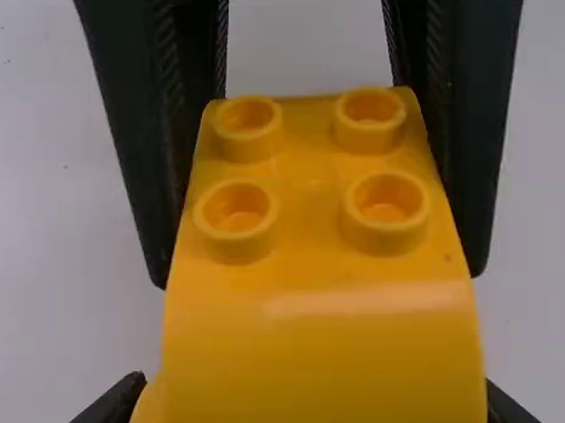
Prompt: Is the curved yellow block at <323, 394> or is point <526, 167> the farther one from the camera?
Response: point <526, 167>

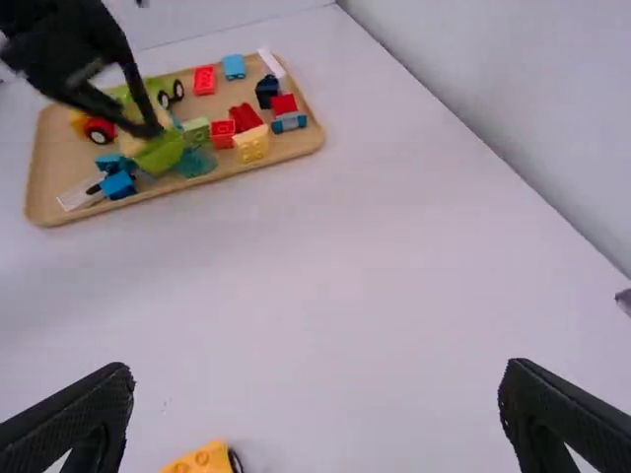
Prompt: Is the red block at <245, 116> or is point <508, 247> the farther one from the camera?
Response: red block at <245, 116>

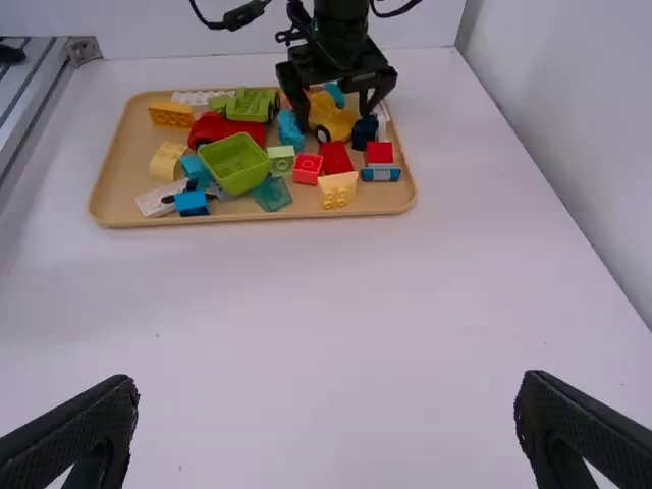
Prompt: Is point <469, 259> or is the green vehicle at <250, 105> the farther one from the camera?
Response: green vehicle at <250, 105>

